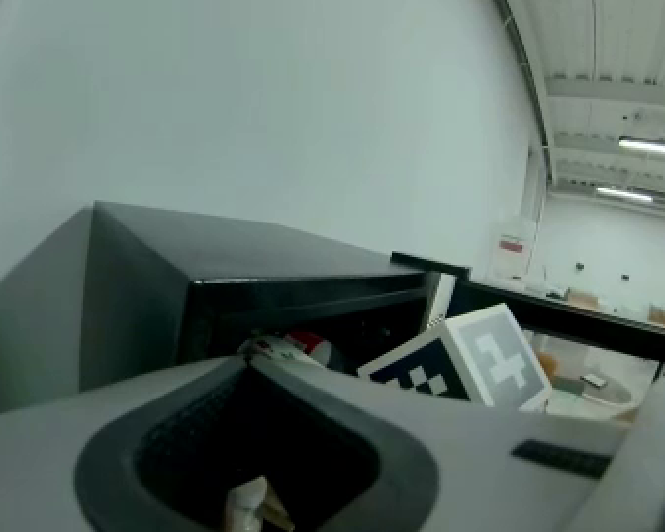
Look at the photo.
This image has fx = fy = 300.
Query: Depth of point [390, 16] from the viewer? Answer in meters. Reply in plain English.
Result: The camera is separated from point [390, 16] by 0.74 meters.
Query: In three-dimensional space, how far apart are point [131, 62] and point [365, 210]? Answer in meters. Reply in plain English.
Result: The direct distance between point [131, 62] and point [365, 210] works out to 0.69 meters.
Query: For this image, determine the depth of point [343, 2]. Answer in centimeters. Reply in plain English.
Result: The distance between the lens and point [343, 2] is 58 centimeters.
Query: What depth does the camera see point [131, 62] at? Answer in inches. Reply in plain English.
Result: Measured from the camera, point [131, 62] is 12 inches away.
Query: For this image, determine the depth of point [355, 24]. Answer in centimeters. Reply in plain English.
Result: The z-distance from the camera to point [355, 24] is 63 centimeters.
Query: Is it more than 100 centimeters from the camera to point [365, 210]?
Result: No.
